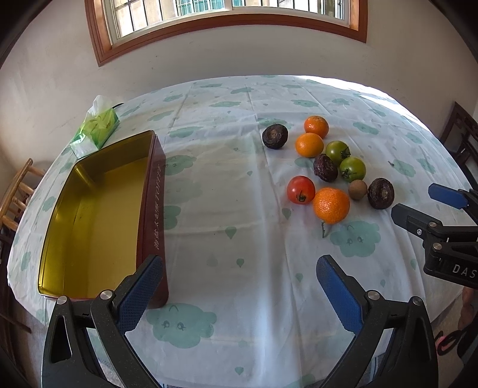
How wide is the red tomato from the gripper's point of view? Maybe 0.030 m.
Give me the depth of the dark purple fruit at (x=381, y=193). That's 0.173 m.
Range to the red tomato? Close to 0.180 m.
